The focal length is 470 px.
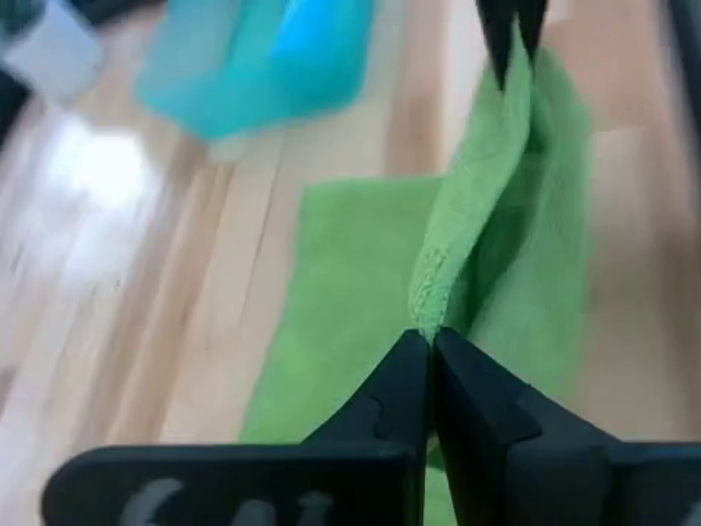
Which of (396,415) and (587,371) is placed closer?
(396,415)

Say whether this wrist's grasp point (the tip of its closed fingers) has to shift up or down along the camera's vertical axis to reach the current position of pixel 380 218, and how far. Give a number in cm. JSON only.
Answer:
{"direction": "up", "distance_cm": 5.1}

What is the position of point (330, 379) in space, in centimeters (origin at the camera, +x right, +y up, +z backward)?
(-1.1, -7.0, -28.5)

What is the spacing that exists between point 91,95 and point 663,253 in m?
0.662

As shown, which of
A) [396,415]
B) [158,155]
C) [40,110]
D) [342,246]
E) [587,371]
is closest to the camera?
[396,415]

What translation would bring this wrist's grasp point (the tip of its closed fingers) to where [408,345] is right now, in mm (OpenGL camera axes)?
(-6, 4, 15)

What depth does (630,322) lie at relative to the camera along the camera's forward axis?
0.232 metres

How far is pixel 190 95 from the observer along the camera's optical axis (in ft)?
1.327

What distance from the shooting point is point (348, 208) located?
1.112 feet

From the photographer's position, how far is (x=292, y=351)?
0.307 m

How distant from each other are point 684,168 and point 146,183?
0.449m

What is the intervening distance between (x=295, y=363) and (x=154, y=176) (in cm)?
28.0

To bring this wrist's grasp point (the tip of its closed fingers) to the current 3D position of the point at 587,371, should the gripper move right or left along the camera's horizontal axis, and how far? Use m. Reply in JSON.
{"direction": "right", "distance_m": 0.103}

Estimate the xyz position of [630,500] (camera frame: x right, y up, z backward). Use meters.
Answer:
(0.021, -0.018, -0.034)

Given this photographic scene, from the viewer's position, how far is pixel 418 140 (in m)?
0.349

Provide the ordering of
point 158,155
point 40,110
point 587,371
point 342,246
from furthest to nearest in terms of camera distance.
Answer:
point 40,110 → point 158,155 → point 342,246 → point 587,371

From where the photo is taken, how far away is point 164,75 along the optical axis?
1.454 feet

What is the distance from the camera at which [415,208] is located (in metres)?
0.314

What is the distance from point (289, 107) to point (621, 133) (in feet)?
0.843

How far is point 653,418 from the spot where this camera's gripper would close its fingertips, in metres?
0.168

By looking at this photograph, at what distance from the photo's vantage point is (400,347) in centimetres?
9.3

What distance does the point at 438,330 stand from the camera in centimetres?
10.2

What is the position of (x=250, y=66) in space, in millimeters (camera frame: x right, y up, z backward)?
(-76, 151, -370)

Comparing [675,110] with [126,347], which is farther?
[126,347]

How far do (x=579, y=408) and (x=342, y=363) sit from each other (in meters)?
0.133

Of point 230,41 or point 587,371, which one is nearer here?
point 587,371

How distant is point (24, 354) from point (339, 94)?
14.16 inches
